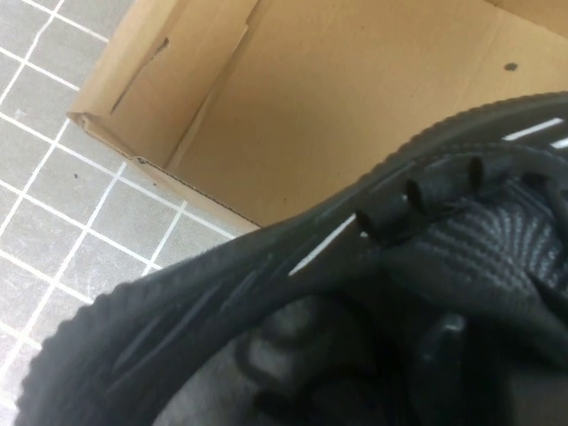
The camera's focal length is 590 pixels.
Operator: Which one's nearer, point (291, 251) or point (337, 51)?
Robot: point (291, 251)
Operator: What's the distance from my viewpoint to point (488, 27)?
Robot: 0.371 metres
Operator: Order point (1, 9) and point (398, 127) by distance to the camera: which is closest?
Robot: point (398, 127)
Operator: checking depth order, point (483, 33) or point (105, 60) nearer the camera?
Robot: point (105, 60)
